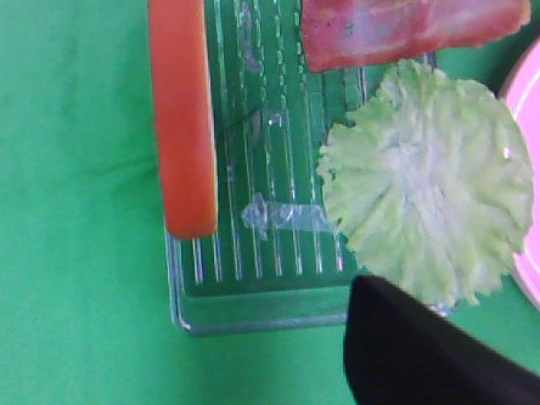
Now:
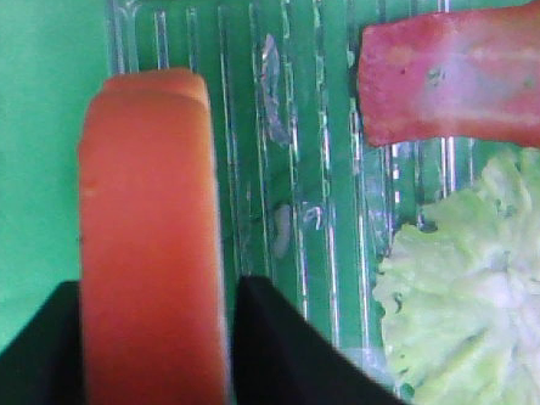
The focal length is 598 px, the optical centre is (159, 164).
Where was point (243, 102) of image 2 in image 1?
[229, 46]
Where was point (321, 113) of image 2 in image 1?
[279, 53]
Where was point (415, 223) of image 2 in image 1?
[341, 122]
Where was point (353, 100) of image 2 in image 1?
[298, 44]
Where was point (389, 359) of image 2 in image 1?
[329, 213]
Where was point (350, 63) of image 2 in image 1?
[296, 23]
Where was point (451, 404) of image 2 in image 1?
[372, 244]
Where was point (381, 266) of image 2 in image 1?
[320, 151]
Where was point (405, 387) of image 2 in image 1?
[341, 235]
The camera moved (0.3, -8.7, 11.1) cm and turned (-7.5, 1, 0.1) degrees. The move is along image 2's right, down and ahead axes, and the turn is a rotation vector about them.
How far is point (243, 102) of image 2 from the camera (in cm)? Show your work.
In image 1: (229, 46)
Lens distortion: small
Corrected for the turn = (229, 46) rotated by (7.5, -1, -0.1) degrees = (220, -38)
Disparity in y = -38 - 102 = -140 px
Pixels from centre = -38 - 164 = -202 px
Depth = (focal length × move down - pixels from centre × move ahead) / disparity = (598 × (-8.7) - (-202) × 11.1) / (-140) = (-5202.6 - (-2242.2)) / (-140) = -2960.4 / (-140) = 21.1 cm
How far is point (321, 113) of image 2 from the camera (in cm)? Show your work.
In image 1: (279, 53)
Lens distortion: small
Corrected for the turn = (279, 53) rotated by (7.5, -1, -0.1) degrees = (272, -30)
Disparity in y = -30 - 113 = -143 px
Pixels from centre = -30 - 164 = -194 px
Depth = (focal length × move down - pixels from centre × move ahead) / disparity = (598 × (-8.7) - (-194) × 11.1) / (-143) = (-5202.6 - (-2153.4)) / (-143) = -3049.2 / (-143) = 21.3 cm
